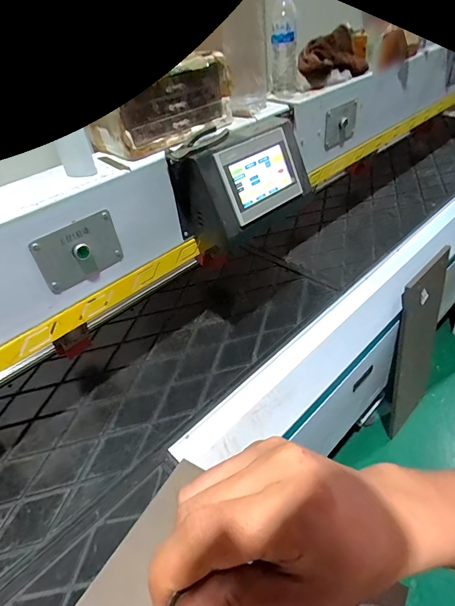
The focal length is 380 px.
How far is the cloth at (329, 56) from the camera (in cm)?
99.8
